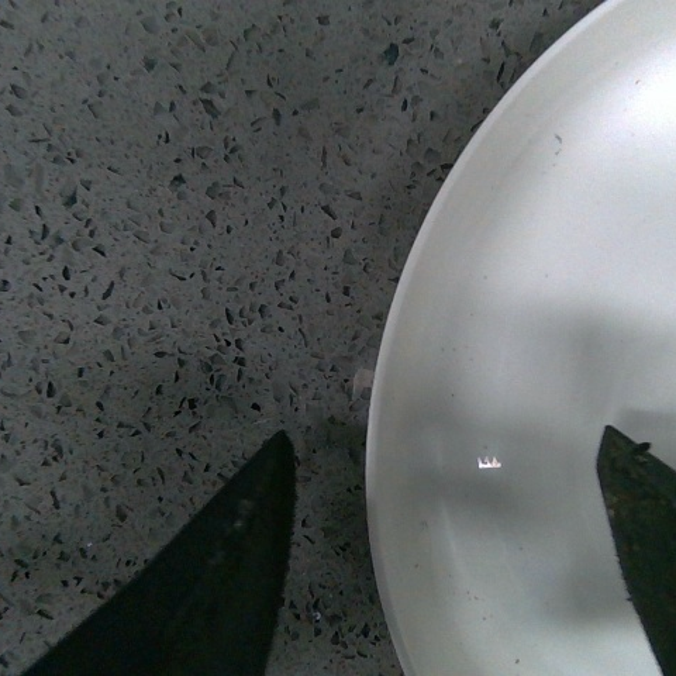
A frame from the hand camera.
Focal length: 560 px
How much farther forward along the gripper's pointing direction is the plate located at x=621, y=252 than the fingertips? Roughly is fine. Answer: 1 inch
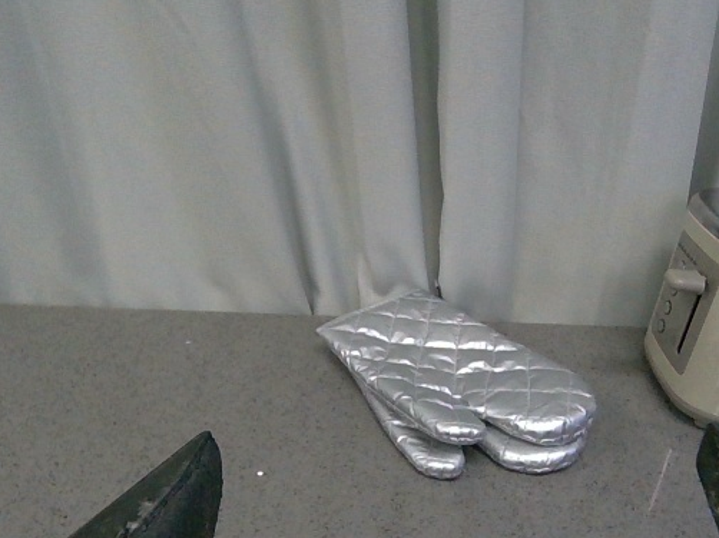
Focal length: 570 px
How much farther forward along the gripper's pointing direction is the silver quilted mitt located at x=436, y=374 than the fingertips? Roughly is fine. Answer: 15 inches
